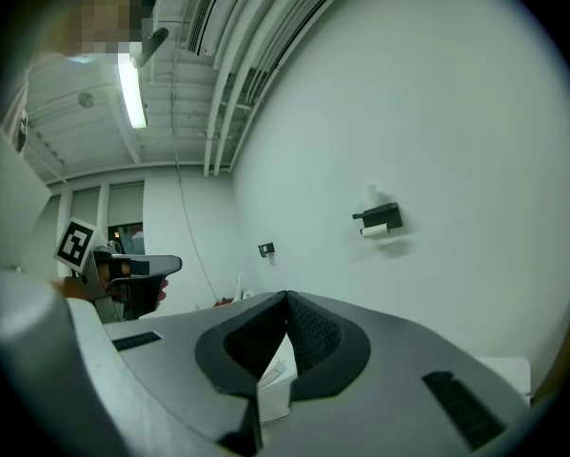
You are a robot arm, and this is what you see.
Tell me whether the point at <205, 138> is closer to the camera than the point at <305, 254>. No
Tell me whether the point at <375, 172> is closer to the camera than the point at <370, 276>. Yes
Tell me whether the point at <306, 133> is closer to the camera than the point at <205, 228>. Yes
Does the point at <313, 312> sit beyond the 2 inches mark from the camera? Yes
